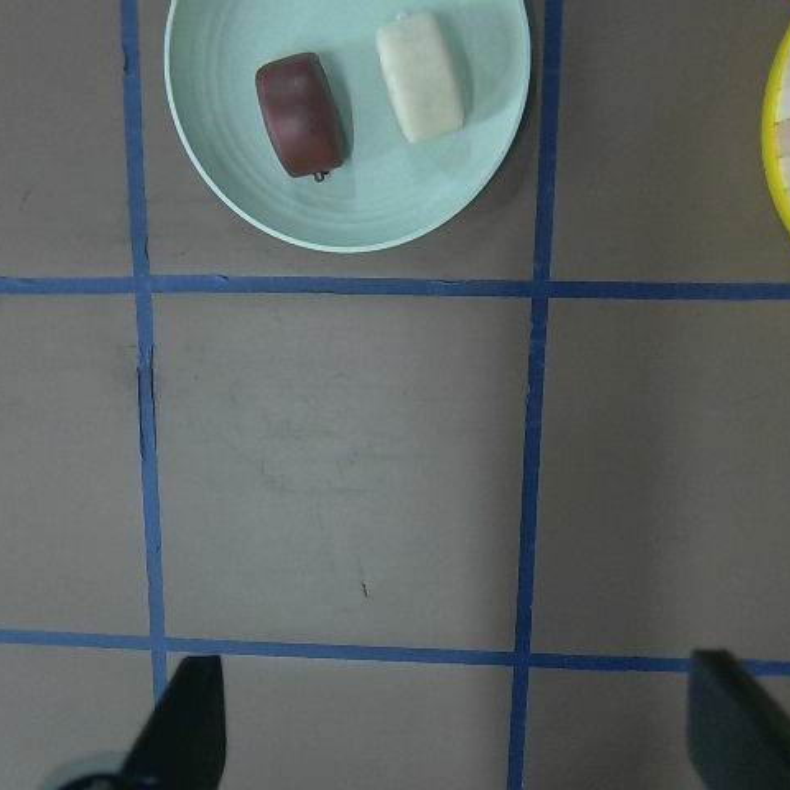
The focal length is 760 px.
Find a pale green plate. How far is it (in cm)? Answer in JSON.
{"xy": [395, 190], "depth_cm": 44.0}
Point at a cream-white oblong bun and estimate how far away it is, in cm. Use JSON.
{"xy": [417, 66], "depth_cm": 41.0}
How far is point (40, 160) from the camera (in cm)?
45.4
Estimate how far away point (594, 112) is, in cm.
42.9
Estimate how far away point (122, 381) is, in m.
0.476
